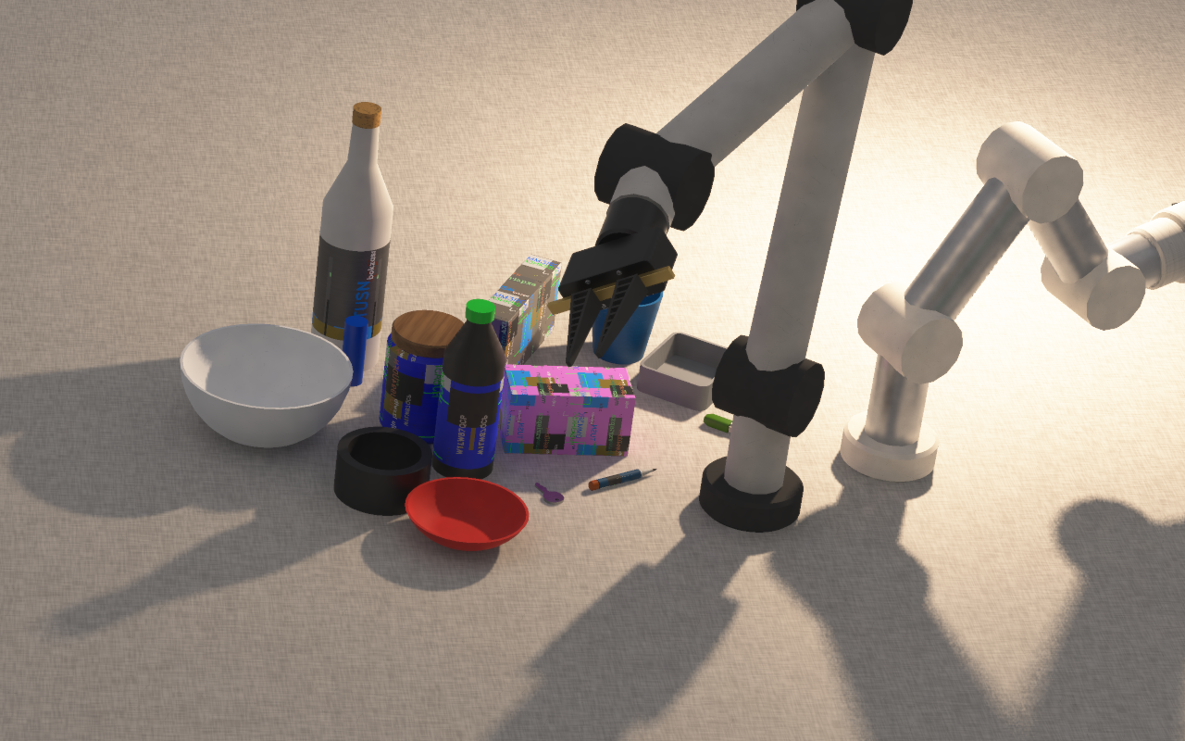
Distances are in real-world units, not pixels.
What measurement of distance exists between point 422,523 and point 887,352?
53.3 centimetres

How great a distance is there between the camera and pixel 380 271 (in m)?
3.963

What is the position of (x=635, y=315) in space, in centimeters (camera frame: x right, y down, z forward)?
(4.7, -6.1, 405.5)

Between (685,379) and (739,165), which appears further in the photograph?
(739,165)

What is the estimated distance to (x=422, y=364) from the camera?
383.8 centimetres

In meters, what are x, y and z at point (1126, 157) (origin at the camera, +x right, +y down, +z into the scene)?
(0.685, -0.273, 4.732)

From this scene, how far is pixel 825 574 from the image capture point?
375.8 cm

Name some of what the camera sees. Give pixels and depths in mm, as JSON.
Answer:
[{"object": "box", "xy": [566, 410], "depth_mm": 3880}, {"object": "plug", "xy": [718, 422], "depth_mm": 3986}]

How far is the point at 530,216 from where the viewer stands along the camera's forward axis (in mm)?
4388

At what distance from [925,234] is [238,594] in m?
1.210

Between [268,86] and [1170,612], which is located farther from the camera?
[268,86]

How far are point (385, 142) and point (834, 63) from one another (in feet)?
3.337

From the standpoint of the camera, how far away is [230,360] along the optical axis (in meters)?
3.917

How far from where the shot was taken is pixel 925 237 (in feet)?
14.640

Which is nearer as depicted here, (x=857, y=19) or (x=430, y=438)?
(x=857, y=19)

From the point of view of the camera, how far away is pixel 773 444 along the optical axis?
3.786m

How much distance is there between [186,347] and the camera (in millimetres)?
3858

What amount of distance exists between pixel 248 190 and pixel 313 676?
101.5 centimetres
